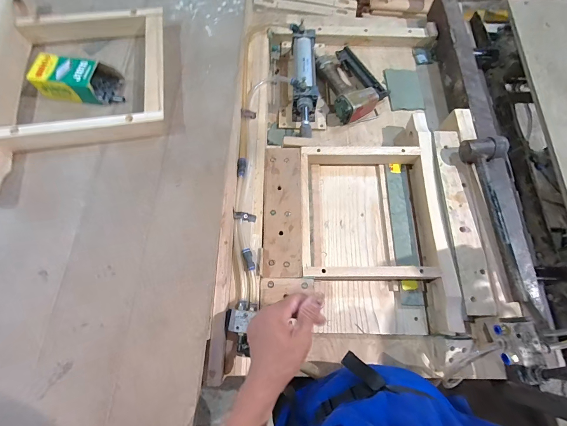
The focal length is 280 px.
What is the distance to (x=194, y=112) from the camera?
0.554 m

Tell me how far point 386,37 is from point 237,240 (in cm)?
73.6

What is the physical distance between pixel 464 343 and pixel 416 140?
438mm

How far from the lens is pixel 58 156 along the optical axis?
0.520 metres

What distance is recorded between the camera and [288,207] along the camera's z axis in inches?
23.05

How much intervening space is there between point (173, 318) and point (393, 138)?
0.653 m

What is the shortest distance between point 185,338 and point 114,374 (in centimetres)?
10.8

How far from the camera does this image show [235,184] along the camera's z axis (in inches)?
22.19

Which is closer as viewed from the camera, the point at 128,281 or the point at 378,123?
the point at 128,281

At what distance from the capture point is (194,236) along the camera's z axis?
46.8 centimetres

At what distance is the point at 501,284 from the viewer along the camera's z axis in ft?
1.729

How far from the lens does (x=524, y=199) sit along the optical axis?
67.4cm

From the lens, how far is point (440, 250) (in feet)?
1.843

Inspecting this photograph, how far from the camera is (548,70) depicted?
67.4cm

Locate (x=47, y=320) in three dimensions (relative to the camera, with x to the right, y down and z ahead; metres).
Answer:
(-0.357, 0.163, 0.427)

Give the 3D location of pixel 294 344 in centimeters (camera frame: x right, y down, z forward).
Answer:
(1.5, 17.1, 36.8)

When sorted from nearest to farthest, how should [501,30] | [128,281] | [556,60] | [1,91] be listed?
[128,281] → [1,91] → [556,60] → [501,30]

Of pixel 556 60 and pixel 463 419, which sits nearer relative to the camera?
pixel 463 419

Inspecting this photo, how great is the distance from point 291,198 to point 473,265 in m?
0.380

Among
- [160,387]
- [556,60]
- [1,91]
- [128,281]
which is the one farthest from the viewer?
[556,60]

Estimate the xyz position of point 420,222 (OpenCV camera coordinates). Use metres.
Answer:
(0.311, 0.023, 0.642)

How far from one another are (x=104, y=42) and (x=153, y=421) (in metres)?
0.737

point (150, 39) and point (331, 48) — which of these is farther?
point (331, 48)
